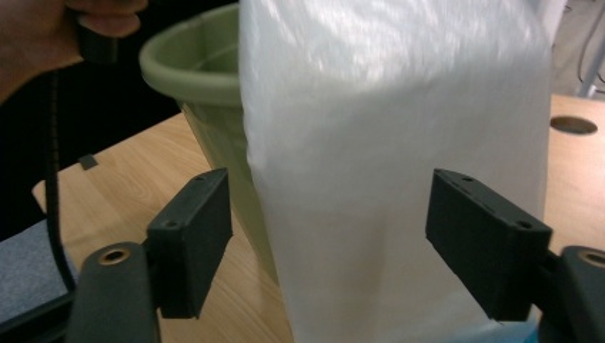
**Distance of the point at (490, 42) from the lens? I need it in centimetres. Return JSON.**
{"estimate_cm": 13.5}

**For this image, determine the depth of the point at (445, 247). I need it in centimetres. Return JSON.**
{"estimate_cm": 9.0}

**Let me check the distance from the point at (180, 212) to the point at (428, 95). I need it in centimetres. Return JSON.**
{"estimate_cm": 11.0}

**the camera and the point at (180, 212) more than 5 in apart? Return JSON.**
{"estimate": false}

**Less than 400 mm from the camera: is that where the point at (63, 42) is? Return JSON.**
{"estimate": true}

